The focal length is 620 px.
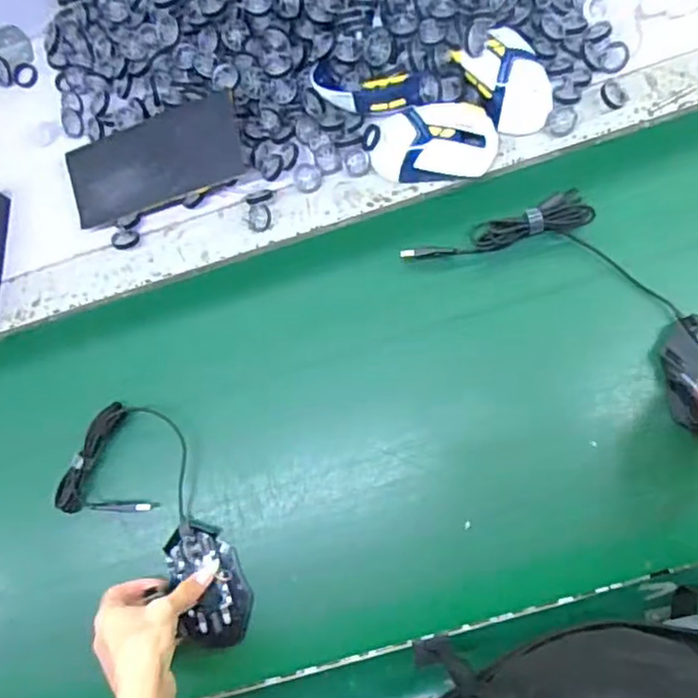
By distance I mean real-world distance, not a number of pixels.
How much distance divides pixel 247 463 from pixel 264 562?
95 mm

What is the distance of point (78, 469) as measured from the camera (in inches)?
23.59

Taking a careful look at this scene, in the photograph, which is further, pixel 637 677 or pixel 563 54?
pixel 563 54

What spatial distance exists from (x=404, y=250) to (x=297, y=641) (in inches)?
15.11

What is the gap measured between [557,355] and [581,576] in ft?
0.668

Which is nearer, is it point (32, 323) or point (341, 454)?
point (341, 454)

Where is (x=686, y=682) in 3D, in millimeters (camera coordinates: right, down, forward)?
(208, 205, 346)

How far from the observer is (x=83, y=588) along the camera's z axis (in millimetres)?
681

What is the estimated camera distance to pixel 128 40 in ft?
2.126

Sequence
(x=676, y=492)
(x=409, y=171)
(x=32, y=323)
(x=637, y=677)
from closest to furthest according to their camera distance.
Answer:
(x=637, y=677) < (x=676, y=492) < (x=409, y=171) < (x=32, y=323)

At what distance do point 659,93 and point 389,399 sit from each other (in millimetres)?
379

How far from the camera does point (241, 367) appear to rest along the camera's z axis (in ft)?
2.026

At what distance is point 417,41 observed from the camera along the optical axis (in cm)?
58.6

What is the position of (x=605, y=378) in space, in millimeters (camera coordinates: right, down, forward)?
(233, 28, 546)

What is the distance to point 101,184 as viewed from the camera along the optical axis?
25.33 inches

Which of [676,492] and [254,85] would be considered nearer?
[676,492]

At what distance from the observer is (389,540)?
1.843ft

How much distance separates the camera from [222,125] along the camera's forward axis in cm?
61.9

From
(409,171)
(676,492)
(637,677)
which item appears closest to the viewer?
(637,677)

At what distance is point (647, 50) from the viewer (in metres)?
0.591

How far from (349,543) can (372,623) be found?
78 millimetres

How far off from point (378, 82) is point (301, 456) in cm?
34.8

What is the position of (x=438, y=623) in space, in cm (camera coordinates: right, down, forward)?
(8.3, 25.4, 54.2)
